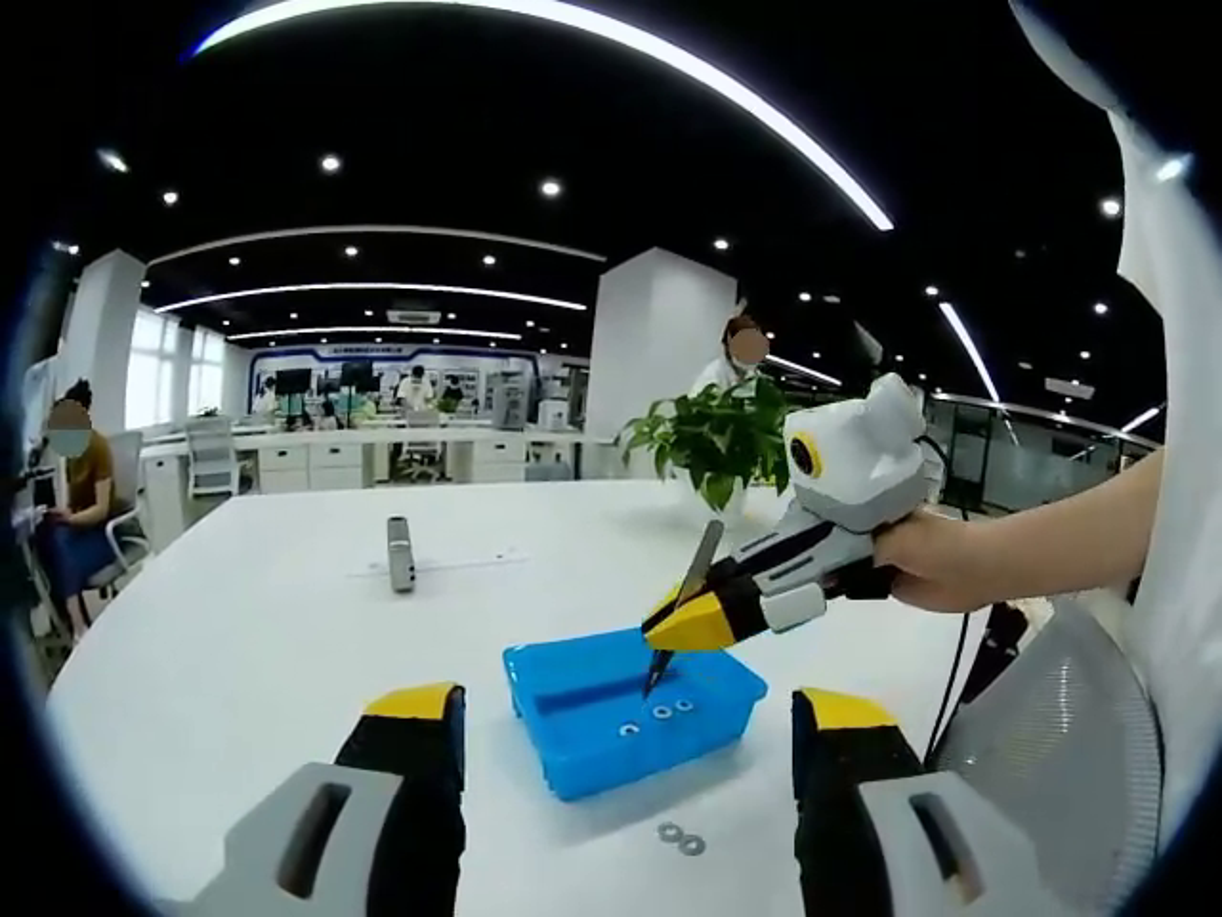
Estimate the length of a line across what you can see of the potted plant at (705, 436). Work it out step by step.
Actual span ~ 22.9 cm
Endpoints: (694, 396), (725, 506)
Apparent span = sqrt((725 - 694)**2 + (506 - 396)**2) = 114 px
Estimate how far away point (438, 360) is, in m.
4.816
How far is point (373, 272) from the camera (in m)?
3.404
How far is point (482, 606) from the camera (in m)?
0.438
